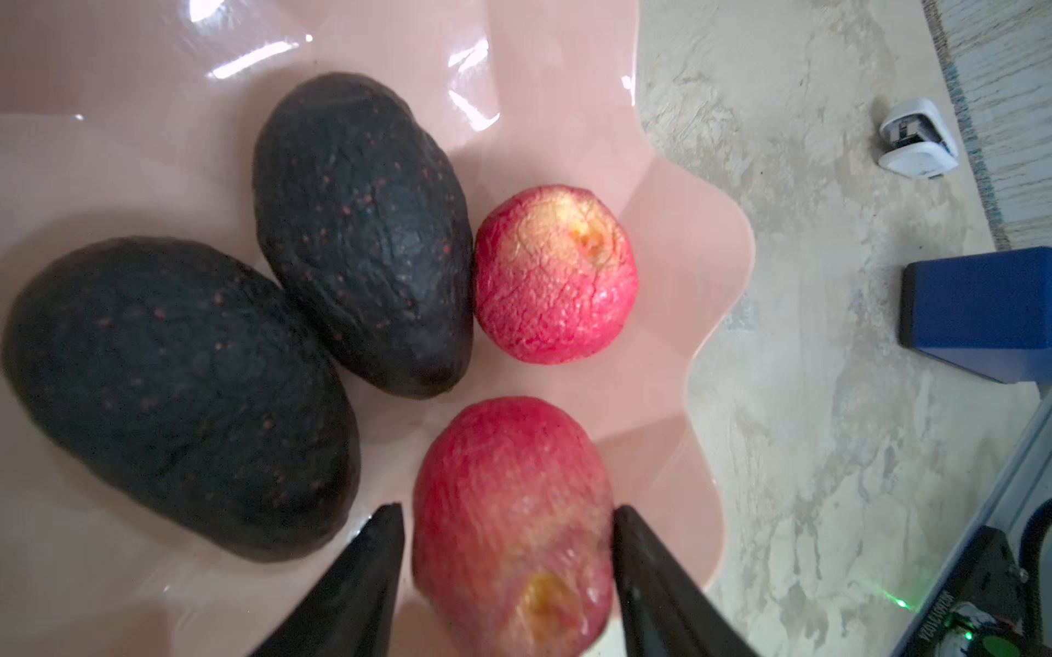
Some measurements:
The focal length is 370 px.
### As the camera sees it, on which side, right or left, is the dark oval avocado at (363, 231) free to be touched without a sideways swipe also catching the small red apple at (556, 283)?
left

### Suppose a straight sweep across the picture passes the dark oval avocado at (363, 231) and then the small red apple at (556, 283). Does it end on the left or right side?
right

